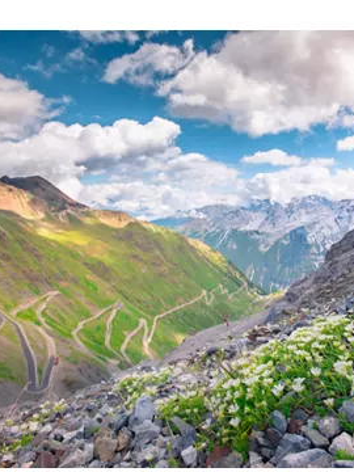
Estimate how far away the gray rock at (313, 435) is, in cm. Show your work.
Endpoints: (302, 426), (326, 447)
True size ≈ 21.0 cm
Size in pixels = √((326 − 302)² + (447 − 426)²) = 32 px
Focal length ≈ 350 px
Depth = focal length × true size ÷ size in pixels = 350 × 21.0 ÷ 32 = 229.7 cm
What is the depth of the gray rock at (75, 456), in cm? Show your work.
Endpoints: (59, 467), (92, 444)
True size ≈ 34.1 cm
Size in pixels = √((92 − 59)² + (467 − 444)²) = 40 px
Depth = focal length × true size ÷ size in pixels = 350 × 34.1 ÷ 40 = 298.4 cm
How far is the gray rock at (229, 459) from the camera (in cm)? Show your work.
Endpoints: (213, 465), (242, 465)
True size ≈ 21.0 cm
Size in pixels = 242 − 213 = 29 px
Depth = focal length × true size ÷ size in pixels = 350 × 21.0 ÷ 29 = 253.4 cm
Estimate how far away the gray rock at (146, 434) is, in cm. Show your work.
Endpoints: (146, 420), (145, 445)
True size ≈ 20.8 cm
Size in pixels = √((146 − 145)² + (445 − 420)²) = 25 px
Depth = focal length × true size ÷ size in pixels = 350 × 20.8 ÷ 25 = 291.2 cm
